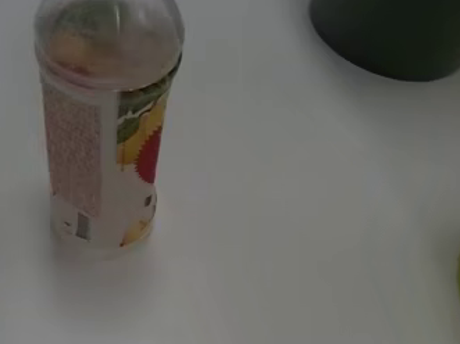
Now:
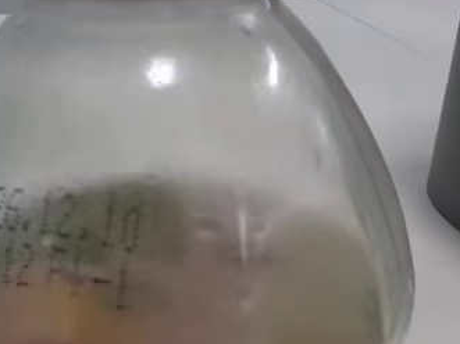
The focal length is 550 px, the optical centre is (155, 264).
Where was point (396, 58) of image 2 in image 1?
out of view
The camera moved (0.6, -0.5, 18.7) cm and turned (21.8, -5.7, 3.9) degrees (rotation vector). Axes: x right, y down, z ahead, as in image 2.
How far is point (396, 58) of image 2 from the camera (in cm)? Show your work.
Same point in image 1: out of view, so can't triangulate
Estimated depth ≈ 58.8 cm
